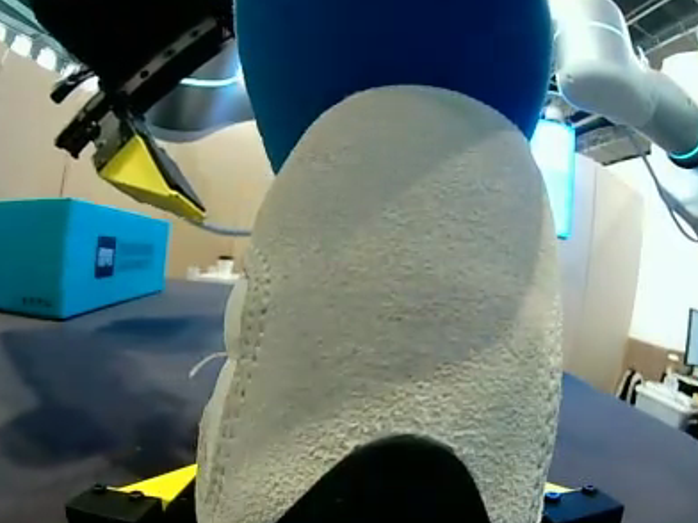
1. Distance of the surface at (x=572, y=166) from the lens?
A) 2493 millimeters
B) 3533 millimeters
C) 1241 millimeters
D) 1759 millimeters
D
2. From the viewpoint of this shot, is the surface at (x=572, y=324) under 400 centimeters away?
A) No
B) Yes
B
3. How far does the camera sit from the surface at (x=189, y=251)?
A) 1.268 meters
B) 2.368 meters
B
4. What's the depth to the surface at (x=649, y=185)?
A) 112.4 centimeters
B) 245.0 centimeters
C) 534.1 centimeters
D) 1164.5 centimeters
B
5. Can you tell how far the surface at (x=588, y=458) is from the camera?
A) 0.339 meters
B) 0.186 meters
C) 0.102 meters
B
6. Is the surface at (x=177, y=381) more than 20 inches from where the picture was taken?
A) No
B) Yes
A
